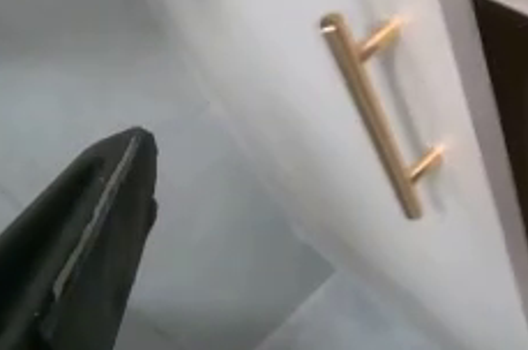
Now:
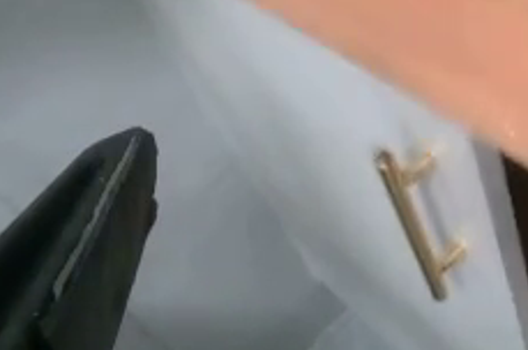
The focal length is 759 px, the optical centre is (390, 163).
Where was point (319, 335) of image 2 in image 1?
[304, 297]
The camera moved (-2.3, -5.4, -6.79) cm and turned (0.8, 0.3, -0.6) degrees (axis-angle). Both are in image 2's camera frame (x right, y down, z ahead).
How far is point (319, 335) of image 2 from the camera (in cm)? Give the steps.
Match in image 1: (304, 297)
Lens distortion: small
Corrected for the turn = (304, 297) rotated by (-0.8, -0.3, 0.6) degrees = (298, 307)
Shift in y = 307 − 335 = -28 px
Pixels from centre = 307 − 163 = 144 px
Depth = (focal length × move down − pixels from centre × move ahead) / shift = (759 × (-5.4) − 144 × (-6.79)) / (-28) = (-4098.6 − (-977.76)) / (-28) = -3120.84 / (-28) = 111.5 cm
